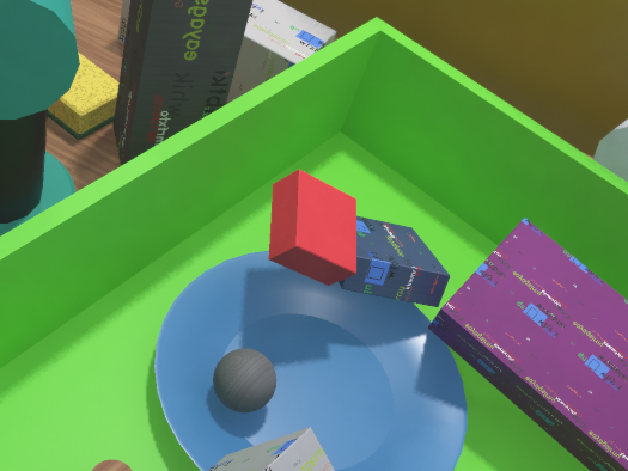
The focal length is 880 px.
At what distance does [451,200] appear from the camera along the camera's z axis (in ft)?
2.60

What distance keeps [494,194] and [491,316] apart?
0.575 feet

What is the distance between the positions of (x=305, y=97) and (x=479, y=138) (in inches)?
5.95

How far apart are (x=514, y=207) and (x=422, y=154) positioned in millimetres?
93

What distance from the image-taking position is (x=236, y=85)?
0.80 m

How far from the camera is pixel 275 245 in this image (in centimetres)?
60.3

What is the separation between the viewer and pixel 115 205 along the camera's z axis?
22.04 inches

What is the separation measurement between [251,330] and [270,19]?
30.2 centimetres

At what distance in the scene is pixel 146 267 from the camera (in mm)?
663

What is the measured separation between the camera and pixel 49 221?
20.34 inches

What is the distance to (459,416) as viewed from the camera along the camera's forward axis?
62.6cm

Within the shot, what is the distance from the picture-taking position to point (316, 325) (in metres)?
0.67

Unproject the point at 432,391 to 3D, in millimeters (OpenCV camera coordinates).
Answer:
(85, 113, 643)

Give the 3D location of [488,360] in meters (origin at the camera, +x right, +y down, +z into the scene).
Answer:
(0.121, 0.087, 0.623)
